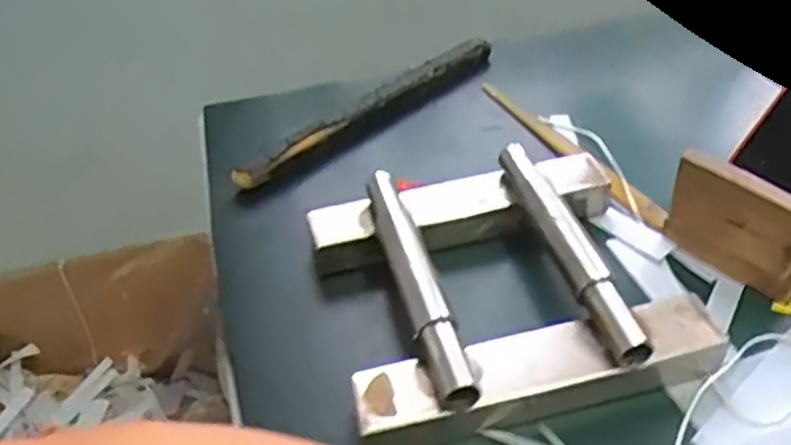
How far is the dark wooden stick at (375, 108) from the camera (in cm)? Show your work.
Edges: (233, 182), (488, 43)
Real size ≈ 23.4 cm
Size in the image = √((488 - 233)² + (182 - 43)²) = 290 px
Focal length ≈ 760 px
Depth = focal length × real size / size in the image = 760 × 23.4 / 290 = 61.3 cm
